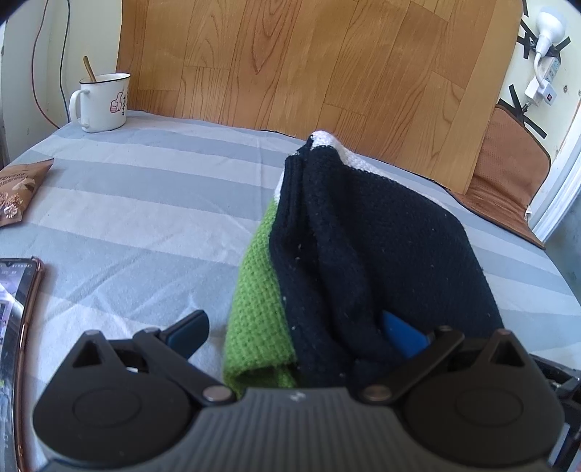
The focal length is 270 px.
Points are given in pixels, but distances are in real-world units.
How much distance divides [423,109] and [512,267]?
1.067 ft

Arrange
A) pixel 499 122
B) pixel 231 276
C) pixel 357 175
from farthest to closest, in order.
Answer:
1. pixel 499 122
2. pixel 231 276
3. pixel 357 175

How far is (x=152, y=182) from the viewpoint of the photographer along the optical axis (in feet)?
0.787

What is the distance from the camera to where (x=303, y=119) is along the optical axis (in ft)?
1.442

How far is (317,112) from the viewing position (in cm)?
43.2

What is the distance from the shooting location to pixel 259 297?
123mm

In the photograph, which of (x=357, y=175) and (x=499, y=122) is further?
(x=499, y=122)

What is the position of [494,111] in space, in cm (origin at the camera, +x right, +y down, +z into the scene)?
(42.0, -29.6, 40.2)

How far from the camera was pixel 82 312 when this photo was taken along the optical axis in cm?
12.8

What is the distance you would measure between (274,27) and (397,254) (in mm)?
415

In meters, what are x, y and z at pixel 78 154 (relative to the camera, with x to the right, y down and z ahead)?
(-0.274, -0.121, 0.243)

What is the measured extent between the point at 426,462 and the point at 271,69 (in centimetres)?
49.1

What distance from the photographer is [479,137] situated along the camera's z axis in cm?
44.2

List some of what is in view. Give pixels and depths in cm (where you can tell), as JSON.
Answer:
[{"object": "phone", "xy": [18, 326]}, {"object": "brown cushion", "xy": [508, 166], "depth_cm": 48.3}, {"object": "white enamel mug", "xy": [103, 102], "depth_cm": 27.1}, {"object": "wooden board", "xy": [309, 69], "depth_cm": 38.2}, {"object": "brown snack packet", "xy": [18, 192]}, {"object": "small knitted garment", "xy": [367, 261]}]

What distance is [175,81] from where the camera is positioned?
37.2cm

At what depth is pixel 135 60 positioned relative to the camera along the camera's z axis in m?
0.330

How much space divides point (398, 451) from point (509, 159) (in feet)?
2.296

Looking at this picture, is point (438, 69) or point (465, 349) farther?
point (438, 69)
